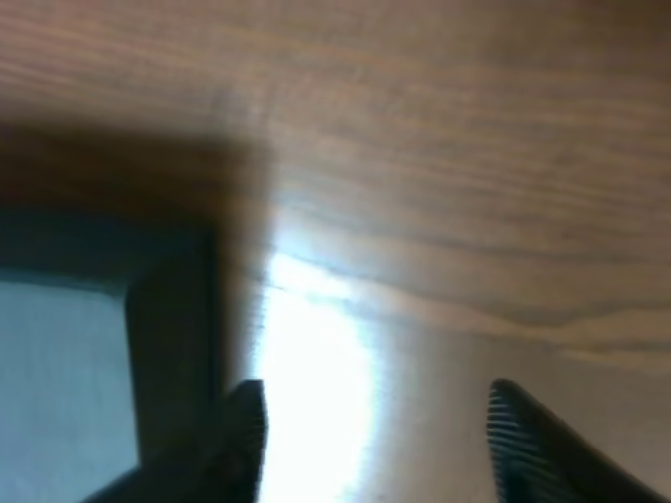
farther of the spot at column 506, row 274 and the spot at column 220, row 418:
spot at column 506, row 274
depth to the spot at column 93, row 305 (mm):
171
the spot at column 412, row 141 depth from viewpoint (mm):
214
3D dist the spot at column 445, row 56 to the spot at column 220, row 418 (mm):
181
the spot at column 363, row 241 distance from lens (mm):
234
